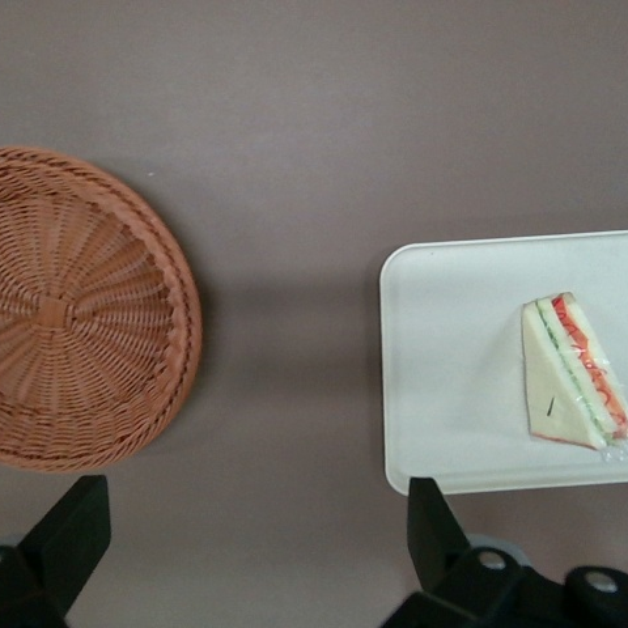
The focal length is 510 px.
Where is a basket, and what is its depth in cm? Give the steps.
Location: (39, 317)
Edges: (39, 149), (39, 470)
Apparent span = 470 - 149 = 321 px
True span: about 29.0 cm
Depth = focal length * true span / apparent span = 510 * 29.0 / 321 = 46.1 cm
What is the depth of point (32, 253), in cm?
47.0
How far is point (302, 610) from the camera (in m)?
0.578
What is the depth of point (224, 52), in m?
0.438
